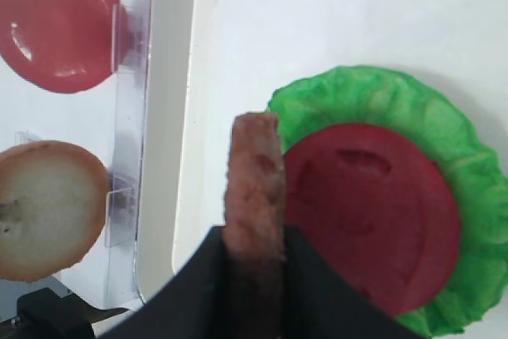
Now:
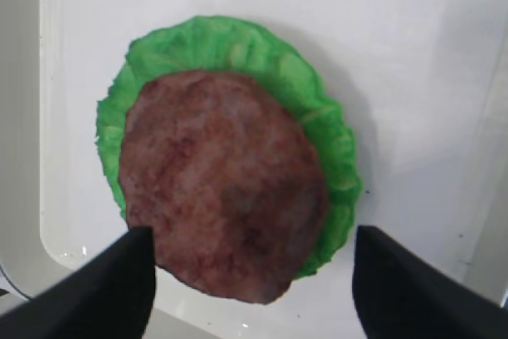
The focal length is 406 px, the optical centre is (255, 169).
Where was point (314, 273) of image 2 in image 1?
[461, 331]
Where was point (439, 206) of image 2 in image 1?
out of view
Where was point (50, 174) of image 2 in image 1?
[185, 207]
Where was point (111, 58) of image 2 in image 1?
[248, 104]
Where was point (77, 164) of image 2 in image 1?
[209, 200]
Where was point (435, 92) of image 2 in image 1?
out of view
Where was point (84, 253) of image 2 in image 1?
hidden
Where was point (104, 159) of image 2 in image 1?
hidden
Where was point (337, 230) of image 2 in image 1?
[489, 286]
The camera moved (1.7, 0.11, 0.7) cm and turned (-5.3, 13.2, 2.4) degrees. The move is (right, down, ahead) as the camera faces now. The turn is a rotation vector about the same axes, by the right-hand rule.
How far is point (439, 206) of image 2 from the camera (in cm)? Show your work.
Same point in image 1: out of view, so can't triangulate
Depth ≈ 16.3 cm
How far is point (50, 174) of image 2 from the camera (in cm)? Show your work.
Same point in image 1: (185, 207)
Lens distortion: small
Corrected for the turn = (185, 207) rotated by (5.3, -13.2, -2.4) degrees = (84, 176)
Parallax in x = 84 - 50 = 34 px
Pixels from centre = 84 - 255 = -171 px
Depth = (focal length * move right - pixels from centre * move ahead) / parallax = (406 * 1.7 - (-171) * 0.7) / 34 = (690.2 - (-119.7)) / 34 = 809.9 / 34 = 23.8 cm
